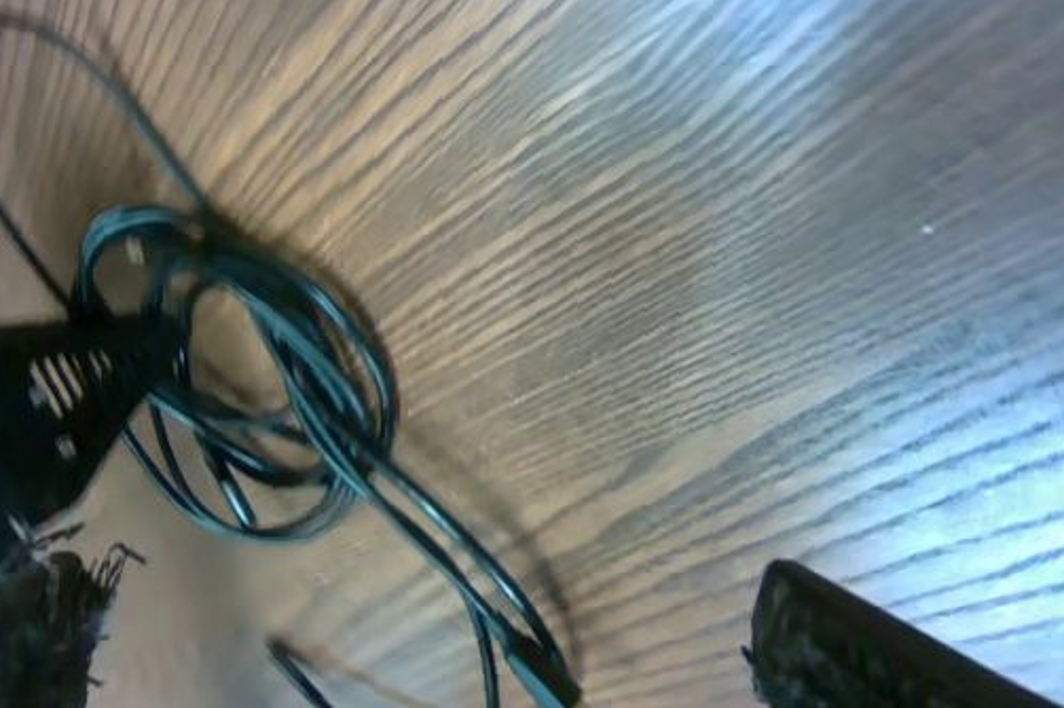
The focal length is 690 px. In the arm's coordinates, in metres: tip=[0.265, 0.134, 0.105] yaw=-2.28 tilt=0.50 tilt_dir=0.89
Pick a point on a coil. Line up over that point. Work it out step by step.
Coil: at (257, 396)
Spot straight below the gripper: (642, 311)
Offset right in the image ≈ -0.149 m
Offset up in the image ≈ -0.070 m
Image right, in the arm's axes = (cos(yaw), sin(yaw)) = (cos(-2.28), sin(-2.28)) = (-0.651, -0.759)
Image up, in the arm's axes = (-sin(yaw), cos(yaw)) = (0.759, -0.651)
Move = offset right · image right + offset up · image up = -0.149 · (-0.651, -0.759) + (-0.070) · (0.759, -0.651) = (0.044, 0.159) m
New position = tip + move = (0.265, 0.134) + (0.044, 0.159) = (0.309, 0.293) m
Distance to move = √(0.044² + 0.159²) = 0.165 m
Already lined up (within 0.02 m)? 0.165 ≥ 0.02, so no
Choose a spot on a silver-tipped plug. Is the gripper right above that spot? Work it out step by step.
Silver-tipped plug: at (546, 690)
Spot straight below the gripper: (642, 311)
Offset right in the image ≈ -0.012 m
Offset up in the image ≈ -0.146 m
Image right, in the arm's axes = (cos(yaw), sin(yaw)) = (cos(-2.28), sin(-2.28)) = (-0.651, -0.759)
Image up, in the arm's axes = (-sin(yaw), cos(yaw)) = (0.759, -0.651)
Move = offset right · image right + offset up · image up = -0.012 · (-0.651, -0.759) + (-0.146) · (0.759, -0.651) = (-0.103, 0.104) m
New position = tip + move = (0.265, 0.134) + (-0.103, 0.104) = (0.162, 0.238) m
Distance to move = √((-0.103)² + 0.104²) = 0.146 m
Lined up (within 0.02 m)? 0.146 ≥ 0.02, so no
